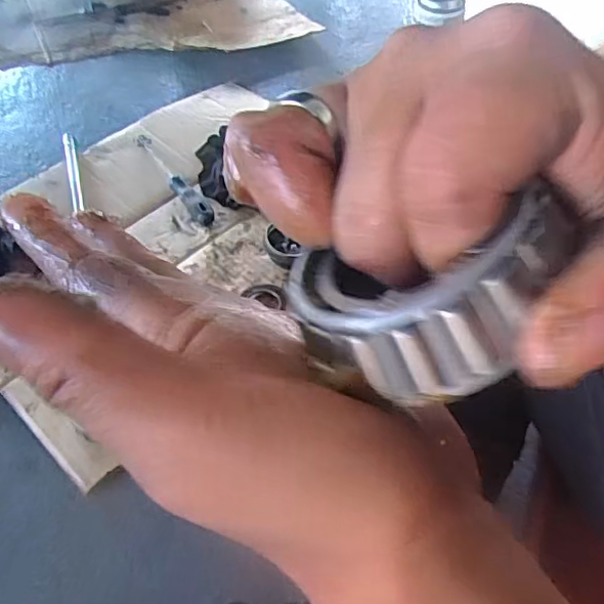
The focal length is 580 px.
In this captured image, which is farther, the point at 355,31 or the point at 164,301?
the point at 355,31

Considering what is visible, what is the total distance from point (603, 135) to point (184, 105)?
87.8 cm

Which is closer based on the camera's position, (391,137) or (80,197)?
(391,137)

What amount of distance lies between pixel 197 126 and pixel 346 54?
32.2 cm

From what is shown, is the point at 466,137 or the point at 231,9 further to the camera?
the point at 231,9

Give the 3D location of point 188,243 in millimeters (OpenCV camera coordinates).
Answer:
(-146, -76, 748)

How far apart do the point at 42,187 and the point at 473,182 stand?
2.570ft

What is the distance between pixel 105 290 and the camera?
16.2cm

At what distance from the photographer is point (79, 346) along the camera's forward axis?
0.112m

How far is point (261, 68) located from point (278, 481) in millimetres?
974

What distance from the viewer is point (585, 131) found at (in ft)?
0.416

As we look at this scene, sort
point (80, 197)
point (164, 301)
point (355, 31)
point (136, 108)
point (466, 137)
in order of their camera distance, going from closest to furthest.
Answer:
point (466, 137) < point (164, 301) < point (80, 197) < point (136, 108) < point (355, 31)

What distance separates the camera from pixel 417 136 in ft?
0.407

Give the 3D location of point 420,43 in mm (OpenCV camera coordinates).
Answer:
(28, -61, 136)

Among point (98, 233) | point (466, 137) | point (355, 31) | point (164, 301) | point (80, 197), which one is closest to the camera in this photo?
point (466, 137)

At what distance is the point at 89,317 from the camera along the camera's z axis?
11.6 centimetres

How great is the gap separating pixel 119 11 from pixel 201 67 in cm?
28.5

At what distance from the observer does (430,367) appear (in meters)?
0.121

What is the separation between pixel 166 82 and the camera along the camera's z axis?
99.3 cm

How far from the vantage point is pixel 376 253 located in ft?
0.433

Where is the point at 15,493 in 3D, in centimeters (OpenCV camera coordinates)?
(-27.2, 18.3, 55.1)

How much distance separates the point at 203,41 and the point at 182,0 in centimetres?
20.4

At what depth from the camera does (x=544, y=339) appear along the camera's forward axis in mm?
111
